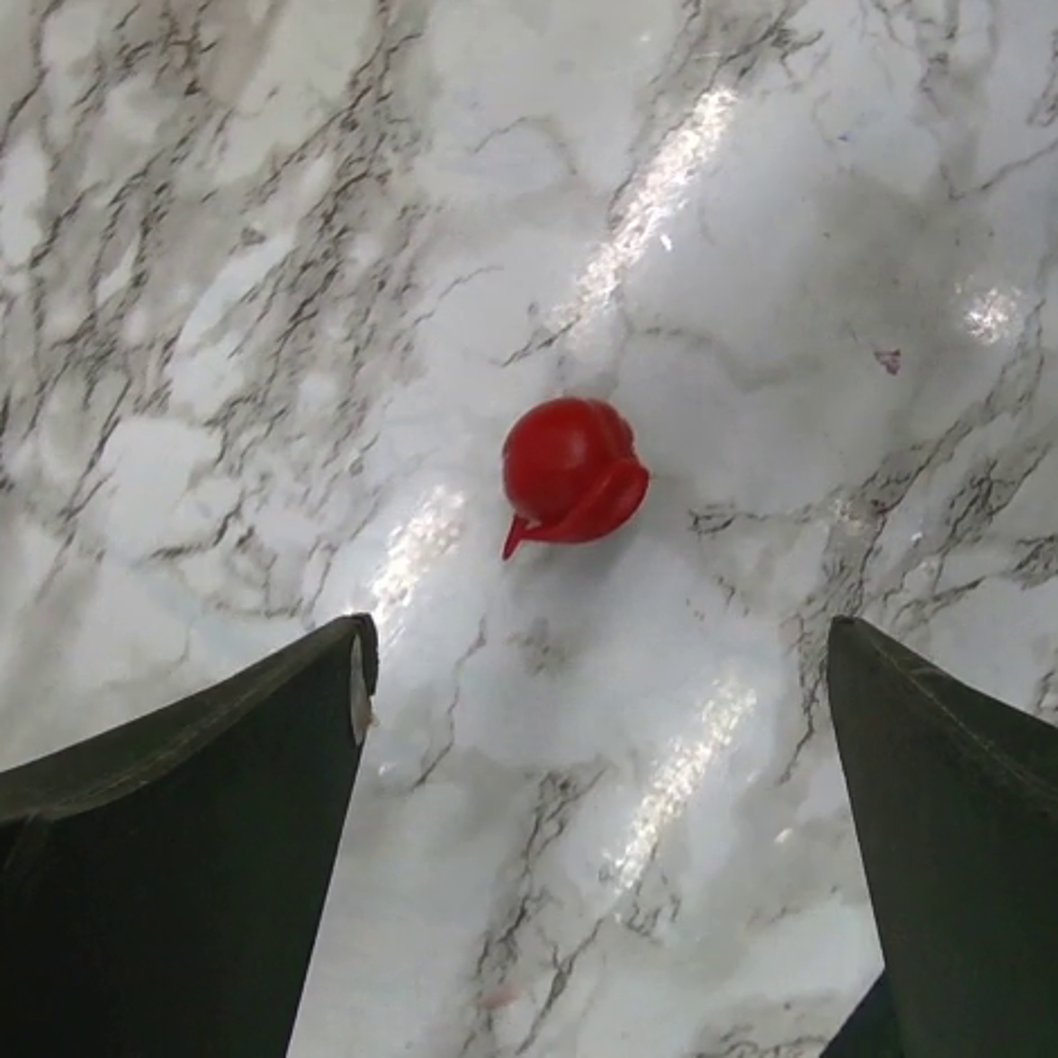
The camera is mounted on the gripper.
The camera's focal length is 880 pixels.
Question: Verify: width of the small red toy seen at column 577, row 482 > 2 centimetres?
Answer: yes

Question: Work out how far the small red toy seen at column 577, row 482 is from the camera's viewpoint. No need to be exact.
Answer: 21 centimetres

